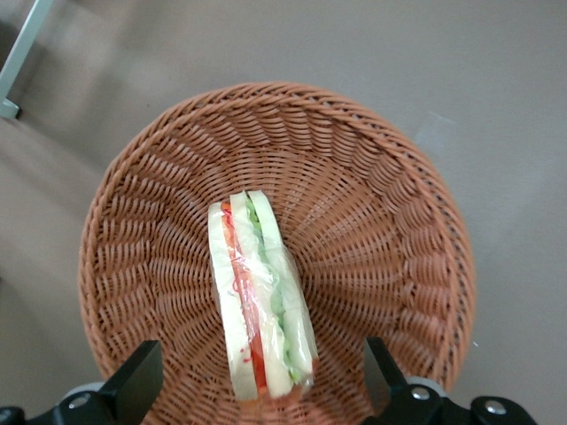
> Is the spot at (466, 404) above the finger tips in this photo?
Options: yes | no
no
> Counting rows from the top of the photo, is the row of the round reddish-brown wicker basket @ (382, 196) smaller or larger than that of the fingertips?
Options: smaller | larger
smaller
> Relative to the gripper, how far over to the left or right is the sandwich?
left by 6mm
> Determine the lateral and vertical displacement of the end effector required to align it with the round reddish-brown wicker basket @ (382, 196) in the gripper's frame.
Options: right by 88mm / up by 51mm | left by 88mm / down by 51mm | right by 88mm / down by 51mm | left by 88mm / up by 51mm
right by 88mm / up by 51mm
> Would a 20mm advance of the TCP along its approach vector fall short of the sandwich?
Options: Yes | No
Yes
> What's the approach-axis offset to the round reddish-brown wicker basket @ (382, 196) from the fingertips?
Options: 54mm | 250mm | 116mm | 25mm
116mm
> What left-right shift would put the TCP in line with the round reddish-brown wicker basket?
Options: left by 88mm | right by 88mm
right by 88mm
